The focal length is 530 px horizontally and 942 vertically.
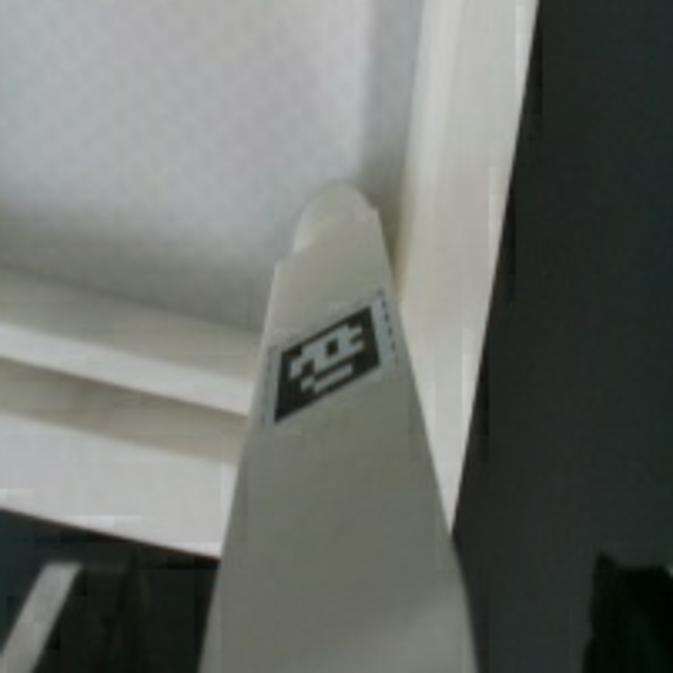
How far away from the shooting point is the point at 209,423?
0.167m

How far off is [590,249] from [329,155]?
96 mm

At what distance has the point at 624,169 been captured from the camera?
18.4cm

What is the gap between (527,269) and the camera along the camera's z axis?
0.625 feet

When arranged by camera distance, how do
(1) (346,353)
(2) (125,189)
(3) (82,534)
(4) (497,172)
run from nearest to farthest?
(1) (346,353)
(4) (497,172)
(2) (125,189)
(3) (82,534)

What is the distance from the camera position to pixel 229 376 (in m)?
0.163

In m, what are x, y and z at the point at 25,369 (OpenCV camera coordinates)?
(-0.098, 0.006, 0.167)

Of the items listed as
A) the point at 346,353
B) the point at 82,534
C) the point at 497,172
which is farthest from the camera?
the point at 82,534

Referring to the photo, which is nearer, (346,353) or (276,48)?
(346,353)

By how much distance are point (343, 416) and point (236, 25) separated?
10.8 centimetres

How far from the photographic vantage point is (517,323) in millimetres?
195

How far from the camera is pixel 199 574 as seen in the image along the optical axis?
212 mm

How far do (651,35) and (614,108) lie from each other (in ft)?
0.055

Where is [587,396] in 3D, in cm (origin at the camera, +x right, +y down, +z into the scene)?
(9.5, 1.3, 20.2)

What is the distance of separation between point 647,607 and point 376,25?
0.124 metres

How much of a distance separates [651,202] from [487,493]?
0.083m

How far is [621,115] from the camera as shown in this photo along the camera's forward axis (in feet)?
0.592

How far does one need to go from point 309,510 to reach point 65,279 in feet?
0.466

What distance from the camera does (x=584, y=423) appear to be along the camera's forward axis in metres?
0.204

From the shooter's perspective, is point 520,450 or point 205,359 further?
point 520,450

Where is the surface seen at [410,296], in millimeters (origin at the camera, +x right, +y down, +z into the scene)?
(22, -7, 161)

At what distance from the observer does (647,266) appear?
7.56 inches

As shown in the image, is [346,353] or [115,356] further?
[115,356]
